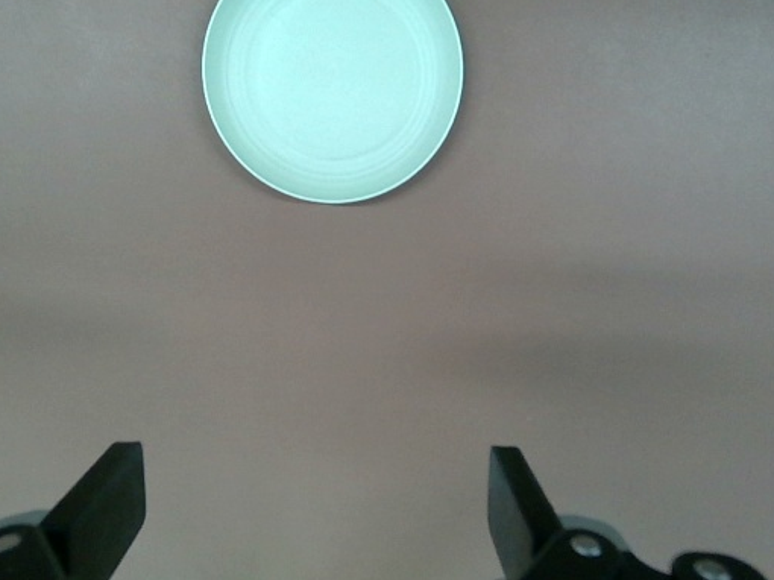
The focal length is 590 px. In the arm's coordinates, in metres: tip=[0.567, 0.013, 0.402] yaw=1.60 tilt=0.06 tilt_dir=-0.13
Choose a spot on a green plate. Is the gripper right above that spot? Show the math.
Green plate: at (334, 67)
Where the gripper would land: (348, 234)
Gap right in the image: about -0.011 m
Gap up in the image: about 0.153 m
Image right, in the arm's axes = (cos(yaw), sin(yaw)) = (cos(1.60), sin(1.60)) = (-0.029, 1.000)
Image up, in the arm's axes = (-sin(yaw), cos(yaw)) = (-1.000, -0.029)
Move = gap right * image right + gap up * image up = -0.011 * (-0.029, 1.000) + 0.153 * (-1.000, -0.029) = (-0.153, -0.015) m
Target = tip + move = (0.567, 0.013) + (-0.153, -0.015) = (0.414, -0.002) m
Length of the move = sqrt((-0.153)^2 + (-0.015)^2) = 0.154 m
Lined up (within 0.02 m)? 0.154 >= 0.02, so no
